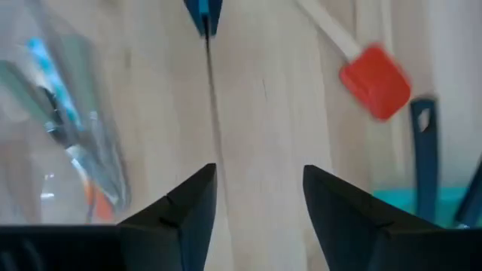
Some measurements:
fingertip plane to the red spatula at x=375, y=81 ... 21 centimetres
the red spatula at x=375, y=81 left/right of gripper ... right
